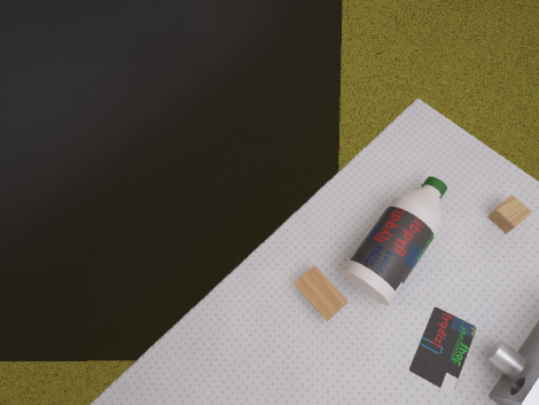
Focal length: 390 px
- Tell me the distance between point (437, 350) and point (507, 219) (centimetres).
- About 19 cm
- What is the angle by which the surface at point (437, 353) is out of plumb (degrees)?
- About 90°
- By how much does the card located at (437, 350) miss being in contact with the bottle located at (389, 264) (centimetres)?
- About 5 cm
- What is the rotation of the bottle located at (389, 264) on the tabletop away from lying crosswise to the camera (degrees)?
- About 51°
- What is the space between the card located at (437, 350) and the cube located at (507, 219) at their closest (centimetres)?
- About 13 cm
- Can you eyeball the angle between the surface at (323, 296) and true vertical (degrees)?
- About 90°
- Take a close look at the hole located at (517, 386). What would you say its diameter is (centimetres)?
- About 2 cm
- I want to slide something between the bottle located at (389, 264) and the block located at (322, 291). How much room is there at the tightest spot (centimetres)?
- About 2 cm
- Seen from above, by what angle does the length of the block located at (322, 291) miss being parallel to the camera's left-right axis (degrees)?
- About 50°
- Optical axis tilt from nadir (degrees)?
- About 24°
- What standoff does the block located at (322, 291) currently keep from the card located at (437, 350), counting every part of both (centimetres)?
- About 10 cm
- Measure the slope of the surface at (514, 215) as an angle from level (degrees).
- About 1°
